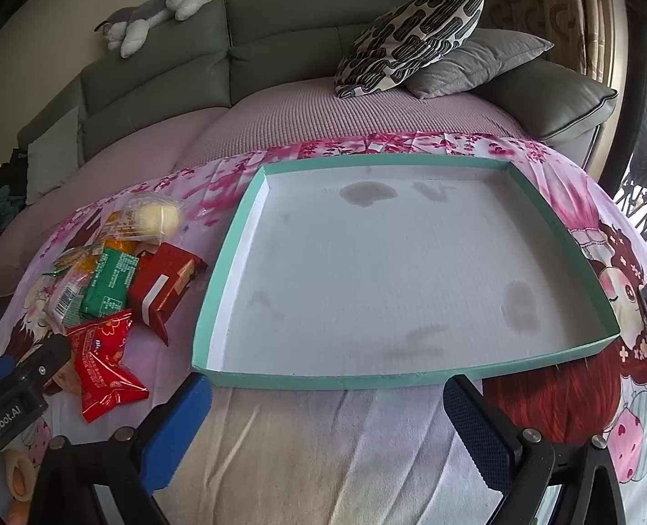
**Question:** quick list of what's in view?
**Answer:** sofa, cushions, plush toy, snack packets, shallow box, patterned tablecloth, gripper jaws

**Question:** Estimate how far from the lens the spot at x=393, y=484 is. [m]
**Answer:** 0.110 m

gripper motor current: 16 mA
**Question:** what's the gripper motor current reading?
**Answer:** It's reading 16 mA.

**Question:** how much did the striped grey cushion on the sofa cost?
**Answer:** Can't tell its price from a photo.

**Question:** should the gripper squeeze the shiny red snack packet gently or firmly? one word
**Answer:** Gently

